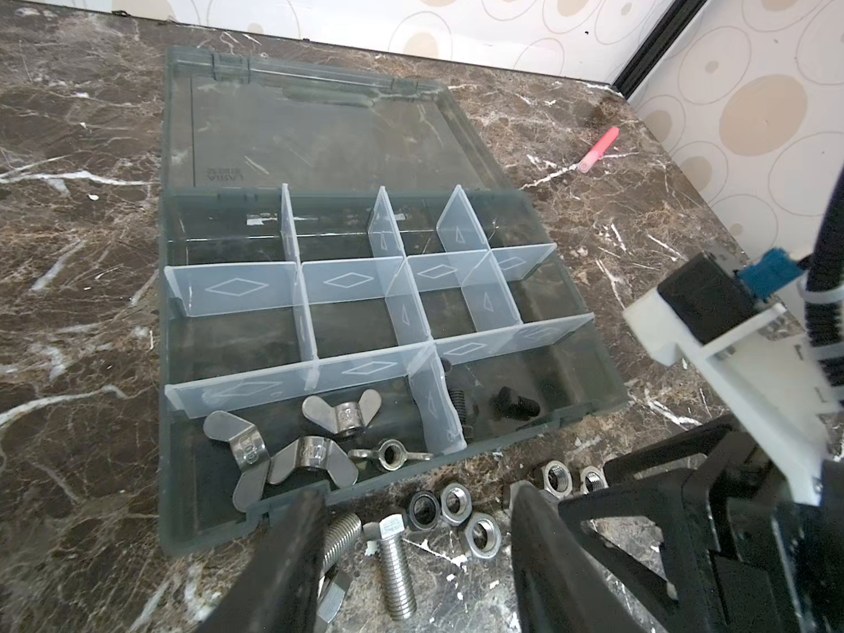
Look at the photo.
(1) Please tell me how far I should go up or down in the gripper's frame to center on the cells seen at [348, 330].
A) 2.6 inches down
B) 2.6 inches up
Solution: A)
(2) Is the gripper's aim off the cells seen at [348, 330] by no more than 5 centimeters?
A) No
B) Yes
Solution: A)
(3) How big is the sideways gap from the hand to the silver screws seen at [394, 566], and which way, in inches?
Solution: 0.4 inches left
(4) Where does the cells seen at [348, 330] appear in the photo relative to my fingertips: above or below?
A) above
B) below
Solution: A)
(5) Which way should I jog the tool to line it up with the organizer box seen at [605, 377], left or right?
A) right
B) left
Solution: A)
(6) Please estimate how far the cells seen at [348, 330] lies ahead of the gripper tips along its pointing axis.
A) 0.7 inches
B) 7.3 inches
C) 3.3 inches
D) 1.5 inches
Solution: B)
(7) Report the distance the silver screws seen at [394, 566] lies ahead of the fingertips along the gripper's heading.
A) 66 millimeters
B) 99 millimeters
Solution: A)
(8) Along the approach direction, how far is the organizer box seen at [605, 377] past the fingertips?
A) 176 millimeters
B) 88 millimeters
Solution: A)
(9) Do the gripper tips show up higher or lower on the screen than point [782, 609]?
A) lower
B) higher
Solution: B)
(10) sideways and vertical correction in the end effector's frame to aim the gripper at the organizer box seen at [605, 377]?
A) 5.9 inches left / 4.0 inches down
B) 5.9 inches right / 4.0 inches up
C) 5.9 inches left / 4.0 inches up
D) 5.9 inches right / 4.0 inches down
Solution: D)
